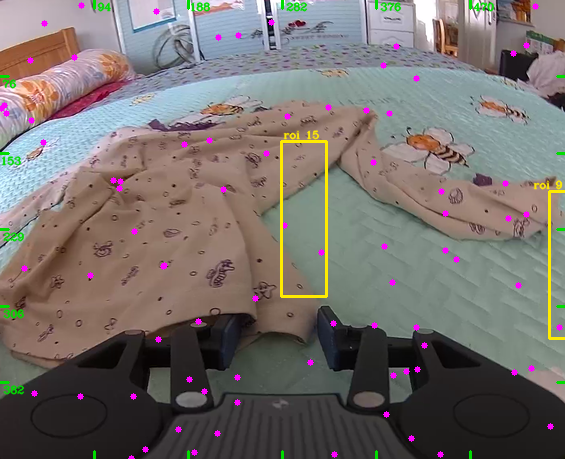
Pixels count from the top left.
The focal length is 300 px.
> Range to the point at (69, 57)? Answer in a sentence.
As far as I can tell, the point at (69, 57) is 131.1cm from the camera.
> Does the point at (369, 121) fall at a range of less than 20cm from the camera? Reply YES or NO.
NO
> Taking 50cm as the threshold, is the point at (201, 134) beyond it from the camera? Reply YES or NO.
NO
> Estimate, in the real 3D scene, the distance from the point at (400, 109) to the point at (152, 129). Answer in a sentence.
The direct distance between the point at (400, 109) and the point at (152, 129) works out to 41.4cm.
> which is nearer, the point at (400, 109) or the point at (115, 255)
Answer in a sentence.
Between the point at (400, 109) and the point at (115, 255), the one that comes first in depth is the point at (115, 255).
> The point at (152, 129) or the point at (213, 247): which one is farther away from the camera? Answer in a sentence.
Of the point at (152, 129) and the point at (213, 247), the one farther from the camera is the point at (152, 129).
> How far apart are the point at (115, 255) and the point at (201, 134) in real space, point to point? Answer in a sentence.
distance from the point at (115, 255) to the point at (201, 134) is roughly 20.2cm
